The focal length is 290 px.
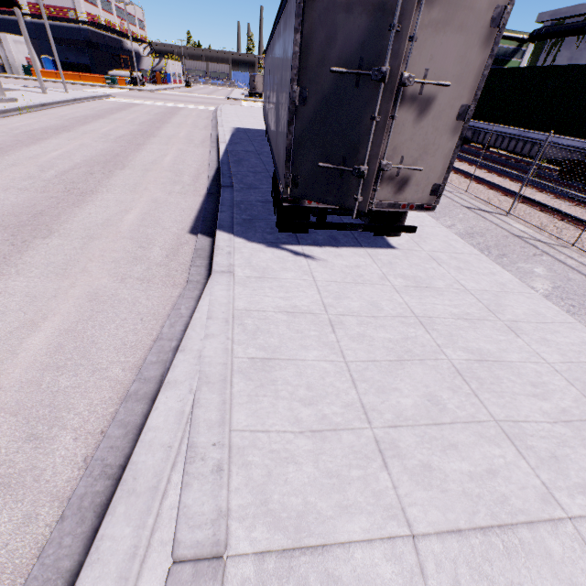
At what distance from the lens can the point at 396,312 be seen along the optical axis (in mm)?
4094

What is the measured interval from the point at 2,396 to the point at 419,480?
12.8 feet

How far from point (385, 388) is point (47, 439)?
3156 mm

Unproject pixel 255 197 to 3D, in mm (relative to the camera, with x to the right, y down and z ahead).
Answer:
(-967, -2494, 7637)

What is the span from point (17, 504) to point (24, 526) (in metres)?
0.19

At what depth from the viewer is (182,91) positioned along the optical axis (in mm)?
55375

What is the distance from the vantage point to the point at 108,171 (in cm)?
924

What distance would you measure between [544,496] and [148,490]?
9.87 ft

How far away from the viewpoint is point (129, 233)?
594 centimetres

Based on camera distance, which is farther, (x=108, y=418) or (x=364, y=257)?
(x=364, y=257)

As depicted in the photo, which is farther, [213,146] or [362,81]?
[213,146]

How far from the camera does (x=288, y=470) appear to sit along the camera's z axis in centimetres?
229

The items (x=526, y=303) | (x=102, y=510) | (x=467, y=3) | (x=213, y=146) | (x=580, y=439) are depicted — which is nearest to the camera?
(x=102, y=510)

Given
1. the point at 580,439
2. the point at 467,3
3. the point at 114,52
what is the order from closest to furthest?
the point at 580,439 → the point at 467,3 → the point at 114,52

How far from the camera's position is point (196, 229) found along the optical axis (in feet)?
20.9

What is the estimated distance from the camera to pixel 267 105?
10.9 metres

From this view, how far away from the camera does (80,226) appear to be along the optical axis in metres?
5.98

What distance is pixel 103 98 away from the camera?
28625mm

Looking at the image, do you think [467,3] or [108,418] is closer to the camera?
[108,418]

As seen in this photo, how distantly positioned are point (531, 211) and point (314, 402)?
31.8 feet

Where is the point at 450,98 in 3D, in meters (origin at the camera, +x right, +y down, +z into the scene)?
(2.25, -2.78, 4.18)

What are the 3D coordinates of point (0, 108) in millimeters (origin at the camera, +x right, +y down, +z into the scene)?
(-15975, -10075, 16000)

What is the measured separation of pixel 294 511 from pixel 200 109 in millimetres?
34183
